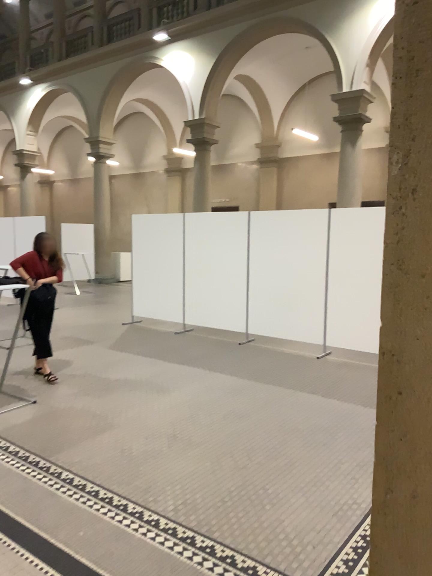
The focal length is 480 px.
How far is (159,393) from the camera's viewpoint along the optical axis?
4645 mm

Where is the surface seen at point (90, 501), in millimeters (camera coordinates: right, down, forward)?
(-726, 1277, 2787)

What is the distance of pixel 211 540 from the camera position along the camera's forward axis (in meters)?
2.44

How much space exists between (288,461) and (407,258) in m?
2.93

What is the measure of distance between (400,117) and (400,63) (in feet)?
0.26

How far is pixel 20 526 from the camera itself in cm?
252

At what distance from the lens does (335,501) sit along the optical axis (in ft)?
9.20

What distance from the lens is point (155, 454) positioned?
3389mm

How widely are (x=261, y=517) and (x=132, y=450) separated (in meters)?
1.17

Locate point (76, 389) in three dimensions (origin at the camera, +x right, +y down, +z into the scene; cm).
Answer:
(-138, 107, 478)

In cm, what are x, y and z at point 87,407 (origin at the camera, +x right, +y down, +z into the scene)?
(-114, 112, 430)

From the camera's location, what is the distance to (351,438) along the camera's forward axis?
12.1ft

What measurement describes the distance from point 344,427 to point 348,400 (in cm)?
67

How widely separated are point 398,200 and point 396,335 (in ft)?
0.66

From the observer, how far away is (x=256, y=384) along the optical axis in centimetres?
496

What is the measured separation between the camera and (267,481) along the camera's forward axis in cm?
305

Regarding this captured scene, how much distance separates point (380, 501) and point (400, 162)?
520 mm

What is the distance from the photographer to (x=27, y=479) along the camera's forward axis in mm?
3037
